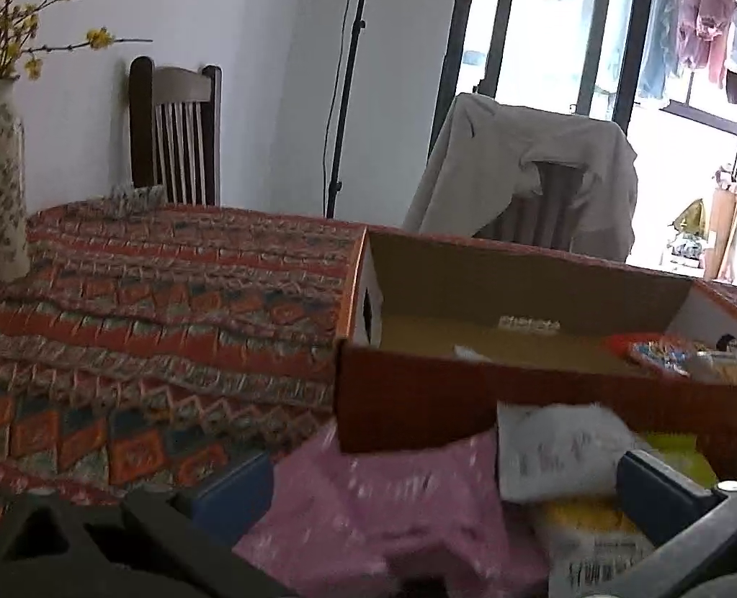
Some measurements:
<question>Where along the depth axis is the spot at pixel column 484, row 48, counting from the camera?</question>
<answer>~6.5 feet</answer>
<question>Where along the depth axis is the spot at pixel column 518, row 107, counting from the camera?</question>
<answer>~4.1 feet</answer>
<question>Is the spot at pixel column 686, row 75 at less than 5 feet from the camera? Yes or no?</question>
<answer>No</answer>
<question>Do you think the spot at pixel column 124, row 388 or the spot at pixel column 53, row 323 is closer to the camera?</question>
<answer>The spot at pixel column 124, row 388</answer>
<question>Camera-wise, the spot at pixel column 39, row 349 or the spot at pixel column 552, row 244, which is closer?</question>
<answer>The spot at pixel column 39, row 349</answer>
